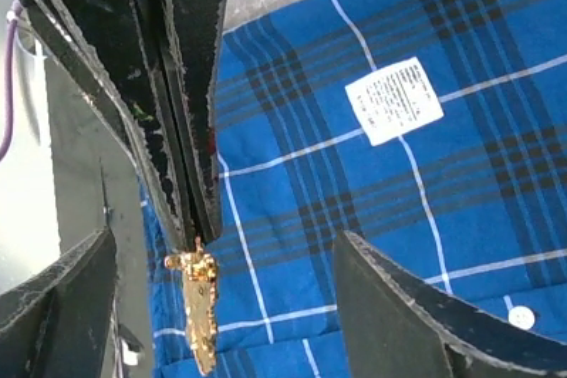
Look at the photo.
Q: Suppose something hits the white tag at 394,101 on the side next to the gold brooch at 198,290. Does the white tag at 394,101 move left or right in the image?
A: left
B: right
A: B
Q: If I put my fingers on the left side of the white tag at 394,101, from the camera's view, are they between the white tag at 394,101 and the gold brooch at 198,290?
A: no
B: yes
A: B
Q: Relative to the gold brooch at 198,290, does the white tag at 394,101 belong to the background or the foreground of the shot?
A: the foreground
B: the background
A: B
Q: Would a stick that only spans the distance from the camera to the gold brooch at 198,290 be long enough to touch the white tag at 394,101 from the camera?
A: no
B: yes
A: A
